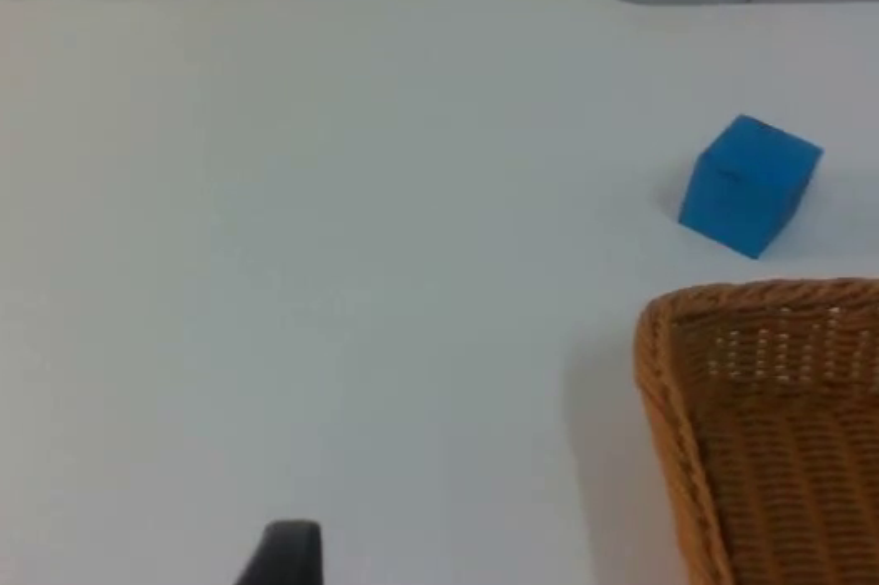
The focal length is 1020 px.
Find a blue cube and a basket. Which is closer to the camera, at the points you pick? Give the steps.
Blue cube: pixel (749, 184), depth ≈ 53.8 cm
Basket: pixel (771, 458), depth ≈ 46.5 cm
Depths: 46.5 < 53.8
Closer: basket
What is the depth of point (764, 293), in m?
0.46
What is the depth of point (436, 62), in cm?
69.9
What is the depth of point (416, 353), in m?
0.52
